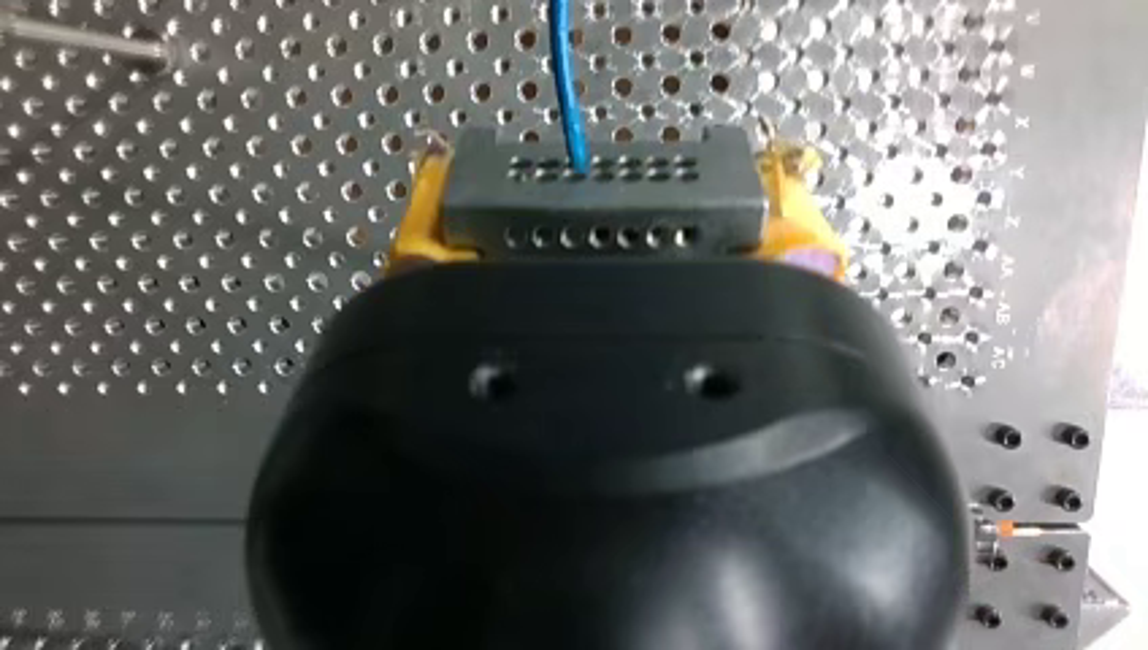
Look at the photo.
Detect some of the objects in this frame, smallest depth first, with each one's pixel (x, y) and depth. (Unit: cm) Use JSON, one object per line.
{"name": "black screw", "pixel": [1073, 437], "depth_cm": 35.9}
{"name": "black screw", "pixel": [1008, 437], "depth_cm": 36.5}
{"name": "black screw", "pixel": [1068, 499], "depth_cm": 36.5}
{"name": "black screw", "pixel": [1000, 499], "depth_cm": 37.0}
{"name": "black screw", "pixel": [1060, 559], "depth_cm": 37.5}
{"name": "black screw", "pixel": [1054, 616], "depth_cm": 38.2}
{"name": "black screw", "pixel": [986, 616], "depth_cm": 38.4}

